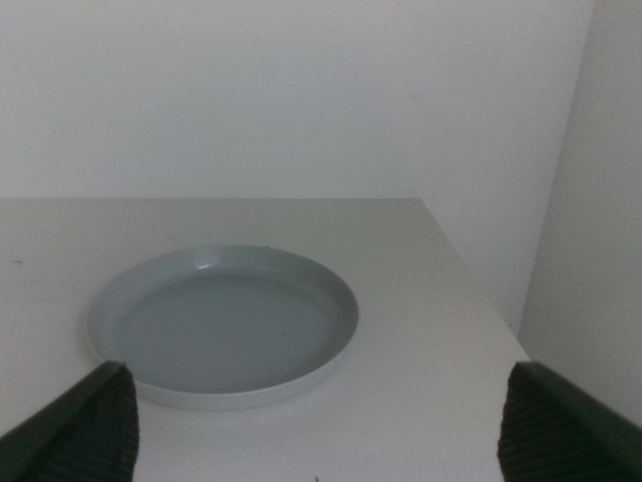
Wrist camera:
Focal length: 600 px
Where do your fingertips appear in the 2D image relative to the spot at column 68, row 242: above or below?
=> below
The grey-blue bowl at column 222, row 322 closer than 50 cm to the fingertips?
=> yes
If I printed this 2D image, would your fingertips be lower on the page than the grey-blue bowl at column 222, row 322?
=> yes
